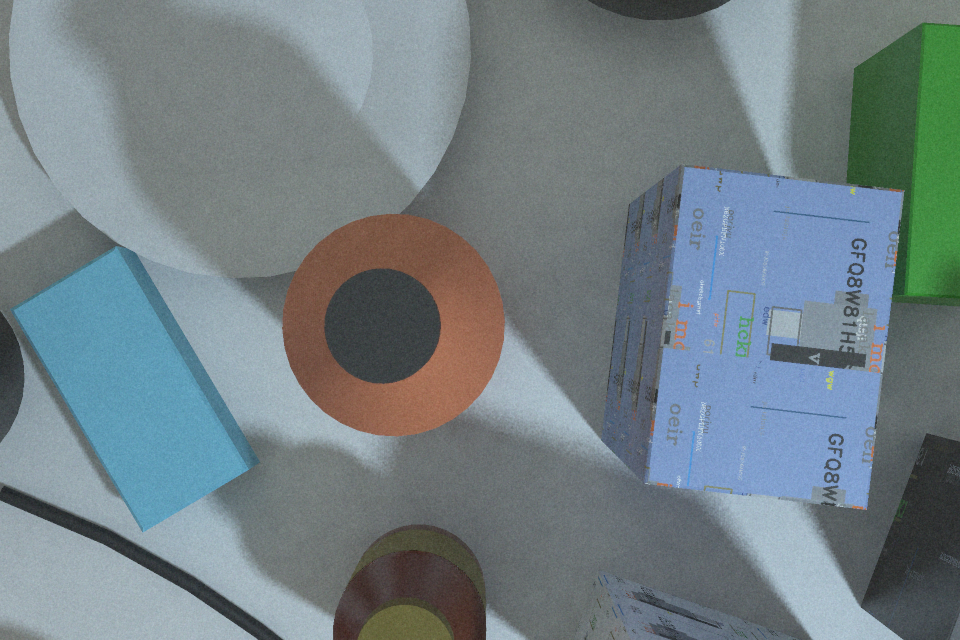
In the real scene, the box at pixel (x=753, y=334) and the bottle at pixel (x=393, y=325) are separated by 100 millimeters, point to point.
The range from the camera to the bottle at pixel (x=393, y=325) is 411 millimeters.
The surface at (x=875, y=247) and the block at pixel (x=135, y=386) are 265 millimeters apart.
The distance between the lens and the block at pixel (x=135, y=386) is 559 millimeters.
The range from the camera to the surface at (x=187, y=490) is 559 millimeters.
Measured point to point, the surface at (x=386, y=601) and the surface at (x=102, y=437) are 131 millimeters apart.
The direct distance between the surface at (x=187, y=490) and the surface at (x=903, y=251) works out to 258 millimeters.
The range from the camera to the box at pixel (x=753, y=334) is 434 millimeters.
